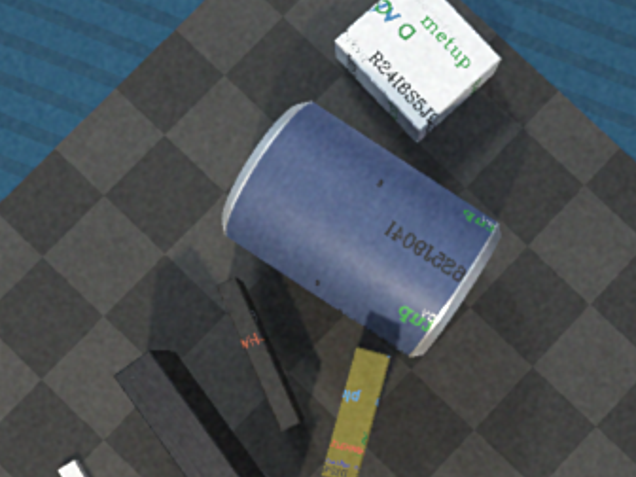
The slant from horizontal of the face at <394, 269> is 17°.
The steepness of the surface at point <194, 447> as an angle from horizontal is 0°.
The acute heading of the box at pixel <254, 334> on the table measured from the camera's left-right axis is 66°.
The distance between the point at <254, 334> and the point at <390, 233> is 8.5 centimeters.
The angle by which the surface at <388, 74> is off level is 0°.
